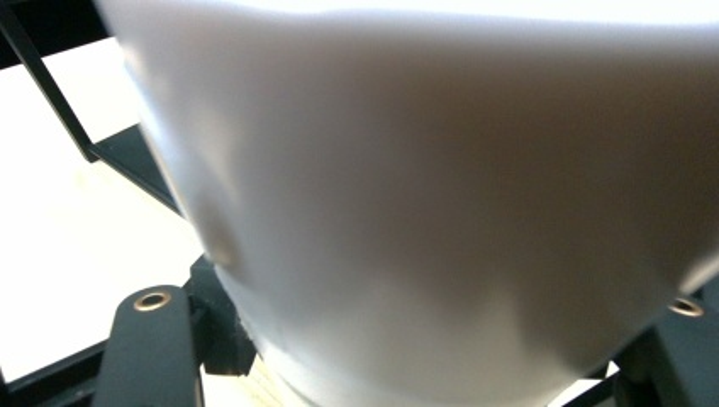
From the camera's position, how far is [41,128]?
1.120 ft

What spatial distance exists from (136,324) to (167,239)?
0.740 ft

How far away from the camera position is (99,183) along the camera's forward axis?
0.970 feet

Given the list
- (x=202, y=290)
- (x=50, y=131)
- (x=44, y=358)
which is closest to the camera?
(x=202, y=290)

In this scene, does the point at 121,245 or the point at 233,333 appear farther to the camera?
the point at 121,245

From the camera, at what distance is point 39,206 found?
275mm

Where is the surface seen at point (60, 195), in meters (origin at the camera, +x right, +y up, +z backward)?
(-0.232, 0.006, -0.284)

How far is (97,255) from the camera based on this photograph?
9.85 inches

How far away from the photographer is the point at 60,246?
25.2 centimetres

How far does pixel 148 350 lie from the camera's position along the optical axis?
5.8 cm

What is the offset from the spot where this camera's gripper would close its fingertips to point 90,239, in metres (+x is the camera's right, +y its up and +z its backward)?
(-0.198, -0.019, -0.146)

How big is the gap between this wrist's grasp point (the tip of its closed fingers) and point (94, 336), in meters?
0.204

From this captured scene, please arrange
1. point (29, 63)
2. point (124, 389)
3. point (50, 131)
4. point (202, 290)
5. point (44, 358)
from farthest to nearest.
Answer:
point (50, 131) > point (29, 63) > point (44, 358) > point (202, 290) > point (124, 389)

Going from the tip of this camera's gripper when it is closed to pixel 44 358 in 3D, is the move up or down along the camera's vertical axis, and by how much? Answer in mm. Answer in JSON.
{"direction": "down", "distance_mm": 80}

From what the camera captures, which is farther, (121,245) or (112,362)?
(121,245)

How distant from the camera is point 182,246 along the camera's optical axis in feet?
0.856

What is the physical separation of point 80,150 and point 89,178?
4.2 cm

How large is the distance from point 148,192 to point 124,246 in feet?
0.186

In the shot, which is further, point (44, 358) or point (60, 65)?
point (60, 65)

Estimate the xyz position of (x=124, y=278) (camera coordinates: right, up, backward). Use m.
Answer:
(-0.153, -0.050, -0.240)

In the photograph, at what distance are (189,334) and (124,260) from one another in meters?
0.231

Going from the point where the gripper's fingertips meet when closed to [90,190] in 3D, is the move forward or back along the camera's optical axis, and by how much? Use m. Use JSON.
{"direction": "forward", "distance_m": 0.177}

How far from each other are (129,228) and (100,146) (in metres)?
0.106

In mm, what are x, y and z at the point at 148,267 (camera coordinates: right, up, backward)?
(-142, -43, -247)

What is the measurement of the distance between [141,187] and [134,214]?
0.103 feet

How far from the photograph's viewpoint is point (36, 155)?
12.39 inches

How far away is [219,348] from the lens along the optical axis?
0.256ft
